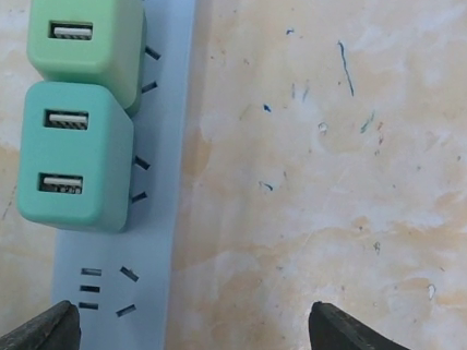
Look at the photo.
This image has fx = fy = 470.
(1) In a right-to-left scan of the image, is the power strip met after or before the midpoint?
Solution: after
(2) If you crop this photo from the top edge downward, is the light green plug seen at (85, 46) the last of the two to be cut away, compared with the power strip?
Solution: no
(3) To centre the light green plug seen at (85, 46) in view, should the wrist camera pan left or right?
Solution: left
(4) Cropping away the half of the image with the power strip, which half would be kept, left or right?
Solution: right
